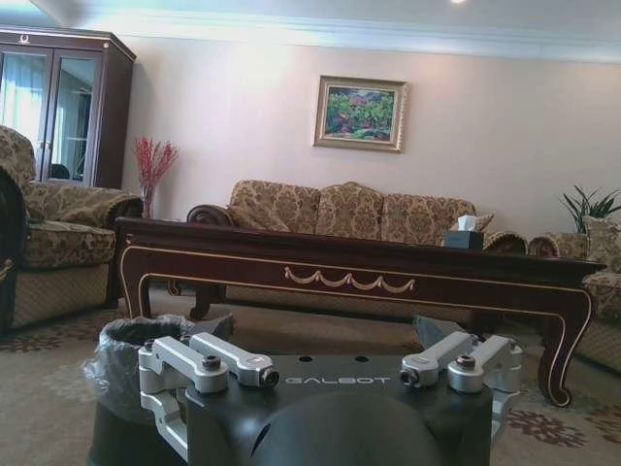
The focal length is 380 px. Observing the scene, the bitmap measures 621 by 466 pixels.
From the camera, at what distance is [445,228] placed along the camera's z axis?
293.2 centimetres

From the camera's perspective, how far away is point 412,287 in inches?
51.33

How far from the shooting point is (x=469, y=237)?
1.584 meters

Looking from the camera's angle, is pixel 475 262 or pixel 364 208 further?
pixel 364 208

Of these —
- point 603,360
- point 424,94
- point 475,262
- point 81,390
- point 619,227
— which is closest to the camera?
point 81,390

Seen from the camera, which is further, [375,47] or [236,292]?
[375,47]

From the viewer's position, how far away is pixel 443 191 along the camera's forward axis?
3345 millimetres

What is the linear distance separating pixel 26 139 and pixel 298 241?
5.979ft

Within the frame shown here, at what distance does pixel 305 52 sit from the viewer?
135.99 inches

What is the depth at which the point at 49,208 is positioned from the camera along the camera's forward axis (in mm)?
2017

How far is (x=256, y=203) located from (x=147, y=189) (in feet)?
4.053

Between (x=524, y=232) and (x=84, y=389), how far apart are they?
336.3 centimetres

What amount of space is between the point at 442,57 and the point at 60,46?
10.810 feet

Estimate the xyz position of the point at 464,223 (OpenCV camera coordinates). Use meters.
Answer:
(0.660, -0.047, 1.575)

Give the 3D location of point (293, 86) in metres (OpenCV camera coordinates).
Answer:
(-0.111, -1.352, 3.454)

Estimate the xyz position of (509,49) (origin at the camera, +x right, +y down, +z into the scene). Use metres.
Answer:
(1.815, -1.647, 3.343)

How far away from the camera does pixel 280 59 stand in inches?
136.49

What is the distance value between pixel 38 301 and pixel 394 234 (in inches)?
91.70

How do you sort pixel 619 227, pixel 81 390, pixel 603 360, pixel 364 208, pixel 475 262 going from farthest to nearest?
1. pixel 364 208
2. pixel 619 227
3. pixel 603 360
4. pixel 475 262
5. pixel 81 390

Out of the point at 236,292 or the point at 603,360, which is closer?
the point at 603,360

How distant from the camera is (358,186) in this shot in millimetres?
3217

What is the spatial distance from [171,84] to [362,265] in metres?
3.051

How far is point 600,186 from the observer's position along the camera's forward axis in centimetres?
323.9
